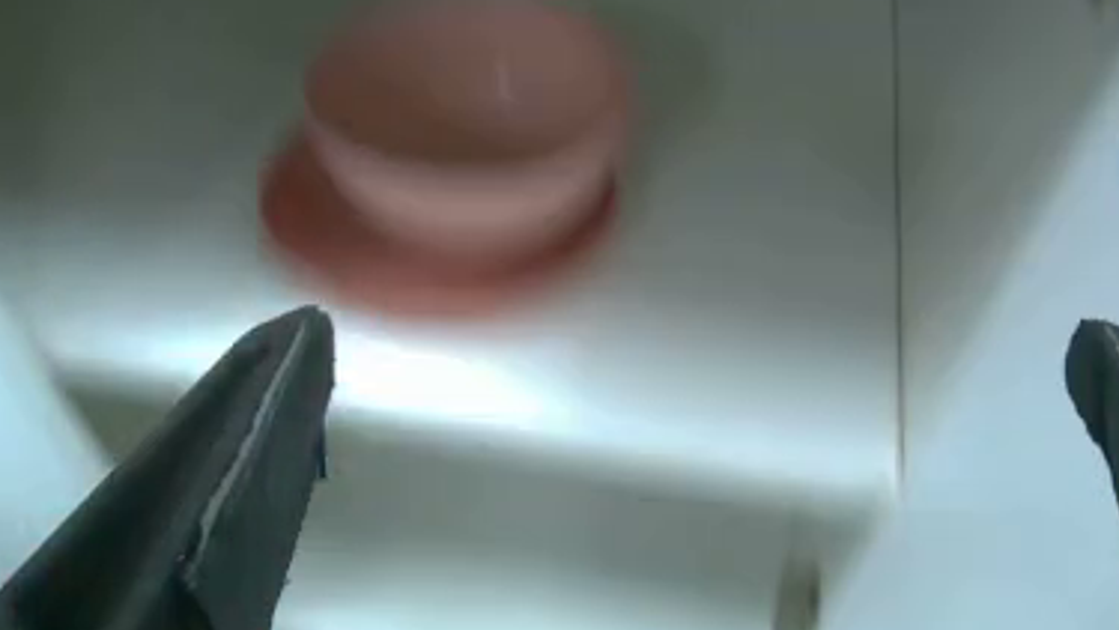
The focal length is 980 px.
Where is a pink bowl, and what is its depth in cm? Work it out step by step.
Pixel: (469, 85)
Edge pixels: (308, 126), (625, 126)
Span in the image = 625 - 308 = 317 px
Real span ≈ 14.2 cm
Depth = focal length * real span / span in the image = 980 * 14.2 / 317 = 43.9 cm
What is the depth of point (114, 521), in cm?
8.5
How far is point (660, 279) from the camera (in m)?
0.445
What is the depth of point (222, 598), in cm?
8.7
